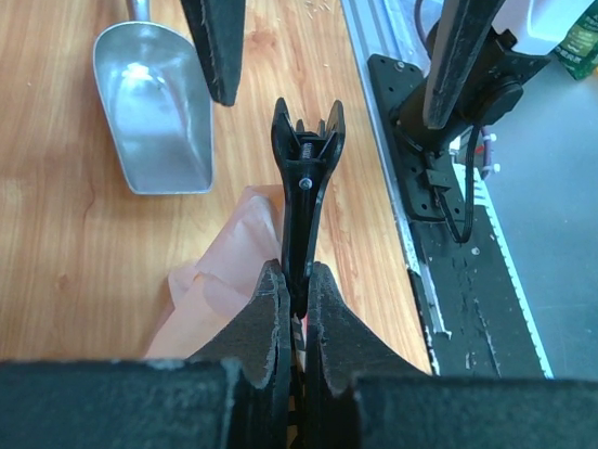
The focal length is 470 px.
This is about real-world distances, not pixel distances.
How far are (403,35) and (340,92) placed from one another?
16.4cm

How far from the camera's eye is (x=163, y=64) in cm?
35.6

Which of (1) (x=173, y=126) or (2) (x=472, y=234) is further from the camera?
(2) (x=472, y=234)

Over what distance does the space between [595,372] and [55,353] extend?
45.3 centimetres

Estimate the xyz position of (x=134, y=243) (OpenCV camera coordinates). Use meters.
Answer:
(-0.107, 0.012, 0.306)

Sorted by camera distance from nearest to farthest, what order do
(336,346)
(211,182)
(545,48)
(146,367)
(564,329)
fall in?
(146,367) → (336,346) → (211,182) → (545,48) → (564,329)

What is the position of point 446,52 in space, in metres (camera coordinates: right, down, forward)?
(0.040, -0.047, 0.125)

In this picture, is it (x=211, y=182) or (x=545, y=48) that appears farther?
(x=545, y=48)

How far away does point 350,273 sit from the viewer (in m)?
0.37

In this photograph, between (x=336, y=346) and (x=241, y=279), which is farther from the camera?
(x=241, y=279)

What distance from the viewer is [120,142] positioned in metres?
0.32

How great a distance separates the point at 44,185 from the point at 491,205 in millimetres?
406

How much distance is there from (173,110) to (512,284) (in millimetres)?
341

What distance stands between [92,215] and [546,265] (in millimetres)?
428

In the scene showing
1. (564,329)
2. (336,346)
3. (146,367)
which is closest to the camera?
(146,367)

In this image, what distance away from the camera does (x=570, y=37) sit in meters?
0.69

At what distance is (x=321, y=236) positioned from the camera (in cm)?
37.5

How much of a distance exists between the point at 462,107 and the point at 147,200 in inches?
10.55

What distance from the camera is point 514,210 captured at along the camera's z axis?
0.50 meters

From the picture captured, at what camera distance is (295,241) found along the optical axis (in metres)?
0.13

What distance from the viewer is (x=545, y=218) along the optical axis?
515mm

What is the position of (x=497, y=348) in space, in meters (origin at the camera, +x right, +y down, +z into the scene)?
(0.169, 0.105, 0.396)

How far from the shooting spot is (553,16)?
32.3 cm
